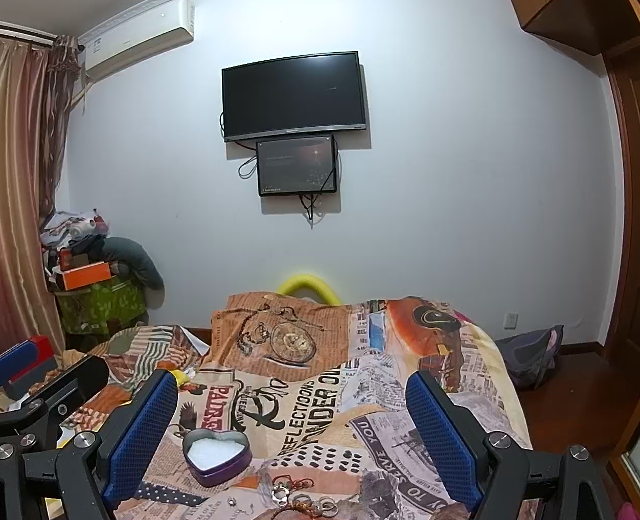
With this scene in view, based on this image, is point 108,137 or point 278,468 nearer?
point 278,468

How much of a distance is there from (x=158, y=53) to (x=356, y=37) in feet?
4.048

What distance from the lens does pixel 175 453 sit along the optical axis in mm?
381

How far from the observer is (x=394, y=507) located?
0.266 m

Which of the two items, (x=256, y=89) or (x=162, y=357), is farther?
(x=256, y=89)

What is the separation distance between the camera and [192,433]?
40.0cm

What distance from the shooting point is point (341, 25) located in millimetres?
1405

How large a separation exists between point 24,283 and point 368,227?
6.642ft

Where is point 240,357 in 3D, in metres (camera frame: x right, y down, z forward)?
(-0.201, 0.244, 0.755)

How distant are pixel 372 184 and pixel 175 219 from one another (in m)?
1.132

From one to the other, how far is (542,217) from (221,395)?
181.7cm

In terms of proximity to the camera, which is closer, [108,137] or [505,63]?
[505,63]

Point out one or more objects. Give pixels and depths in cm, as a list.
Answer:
- tiny stud (231,501): 27.1 cm
- bag (534,357): 133.2 cm

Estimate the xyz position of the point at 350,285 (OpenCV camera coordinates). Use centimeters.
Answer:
(16.6, 13.3, 169.2)

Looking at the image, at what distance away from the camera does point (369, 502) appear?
0.271 meters

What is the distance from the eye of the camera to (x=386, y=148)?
1528 mm

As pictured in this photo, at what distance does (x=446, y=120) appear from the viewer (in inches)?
57.34

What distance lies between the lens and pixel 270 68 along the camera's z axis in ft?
4.715
